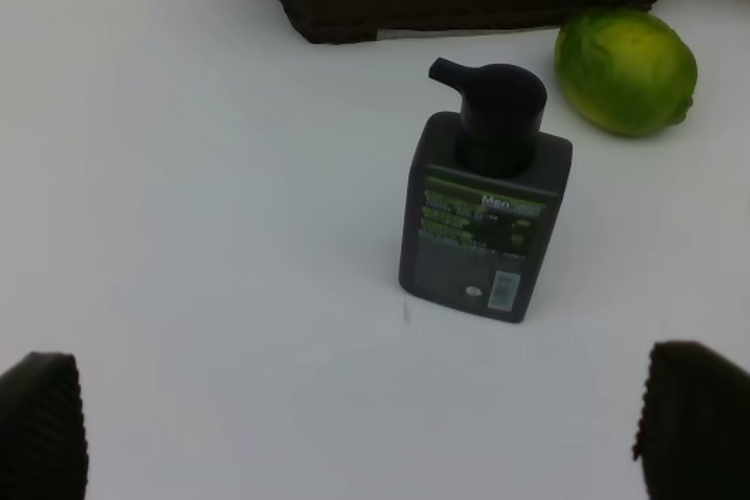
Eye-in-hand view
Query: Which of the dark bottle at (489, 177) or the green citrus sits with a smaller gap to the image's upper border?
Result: the green citrus
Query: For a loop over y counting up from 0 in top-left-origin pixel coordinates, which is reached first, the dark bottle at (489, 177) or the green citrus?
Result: the green citrus
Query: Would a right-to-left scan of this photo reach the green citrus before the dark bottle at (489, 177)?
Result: yes
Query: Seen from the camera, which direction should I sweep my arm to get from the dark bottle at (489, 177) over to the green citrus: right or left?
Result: right
